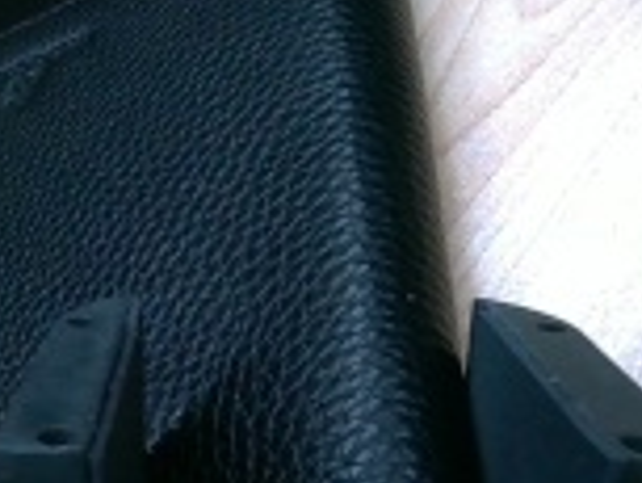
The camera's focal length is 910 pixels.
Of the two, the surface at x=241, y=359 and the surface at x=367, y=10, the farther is the surface at x=367, y=10.
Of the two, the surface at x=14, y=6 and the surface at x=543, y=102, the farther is the surface at x=14, y=6.
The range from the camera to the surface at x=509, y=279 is 127 millimeters.
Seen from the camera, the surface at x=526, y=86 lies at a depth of 145 millimeters.
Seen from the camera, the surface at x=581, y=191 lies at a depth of 130 millimeters.
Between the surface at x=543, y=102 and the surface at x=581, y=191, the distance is 18 millimeters.
